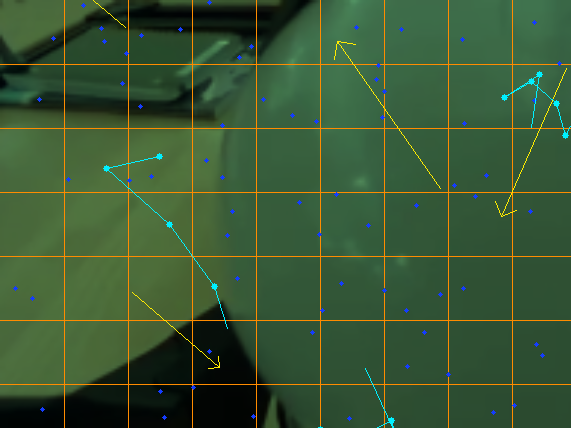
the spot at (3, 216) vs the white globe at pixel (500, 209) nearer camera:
The white globe at pixel (500, 209).
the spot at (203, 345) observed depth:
0.07 m.
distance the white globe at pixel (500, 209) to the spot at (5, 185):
0.36 m.
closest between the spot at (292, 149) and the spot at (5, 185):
The spot at (292, 149).
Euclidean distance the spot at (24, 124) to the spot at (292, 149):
0.42 m.
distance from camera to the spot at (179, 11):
0.56 m.
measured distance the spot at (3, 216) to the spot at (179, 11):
0.34 m.
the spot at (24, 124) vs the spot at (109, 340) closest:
The spot at (109, 340).
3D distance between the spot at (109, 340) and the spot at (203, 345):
0.17 m.
